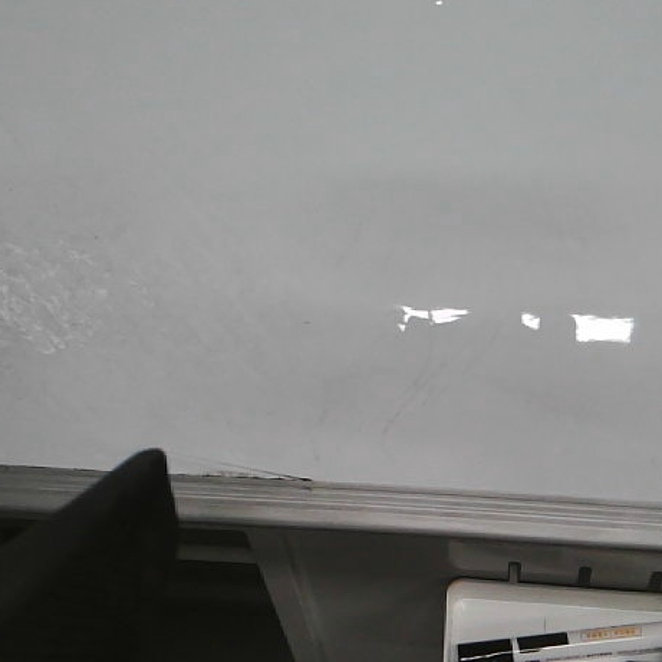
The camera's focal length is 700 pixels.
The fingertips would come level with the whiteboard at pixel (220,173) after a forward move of 20.6 centimetres.
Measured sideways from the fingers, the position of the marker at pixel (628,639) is 12.0 centimetres right.
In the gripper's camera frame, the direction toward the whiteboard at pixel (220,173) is up.
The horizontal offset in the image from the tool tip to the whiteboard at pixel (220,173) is 8.5 centimetres left.
